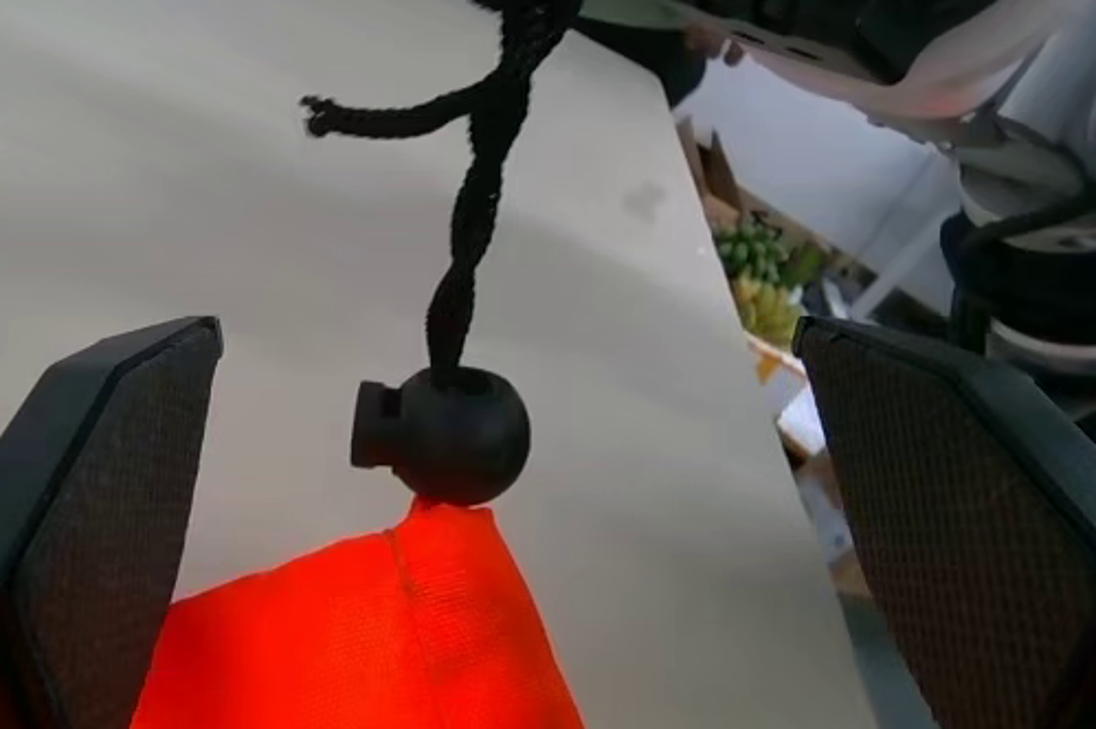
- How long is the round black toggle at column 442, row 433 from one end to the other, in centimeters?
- 2.6 centimeters
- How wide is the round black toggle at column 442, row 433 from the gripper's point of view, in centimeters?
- 1.7 centimeters
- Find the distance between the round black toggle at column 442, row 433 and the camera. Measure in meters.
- 0.116 meters
